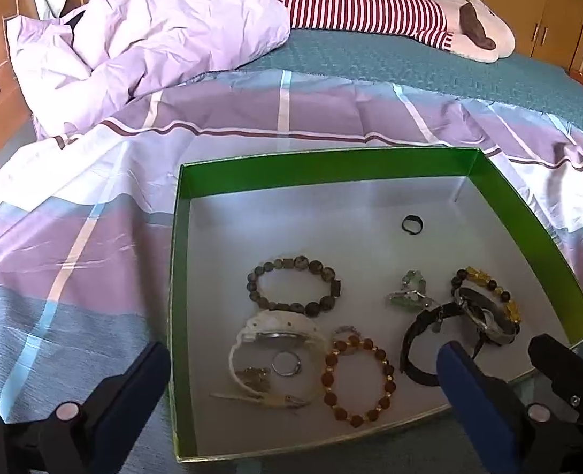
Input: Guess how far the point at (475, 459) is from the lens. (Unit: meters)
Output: 0.158 m
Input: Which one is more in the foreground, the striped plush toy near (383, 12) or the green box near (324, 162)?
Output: the green box
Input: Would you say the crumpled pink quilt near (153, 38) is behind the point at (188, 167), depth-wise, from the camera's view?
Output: yes
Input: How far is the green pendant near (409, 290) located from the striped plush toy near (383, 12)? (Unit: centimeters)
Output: 87.2 cm
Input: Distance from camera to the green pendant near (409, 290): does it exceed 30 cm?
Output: no
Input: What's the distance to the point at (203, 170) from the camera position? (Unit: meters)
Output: 0.242 m
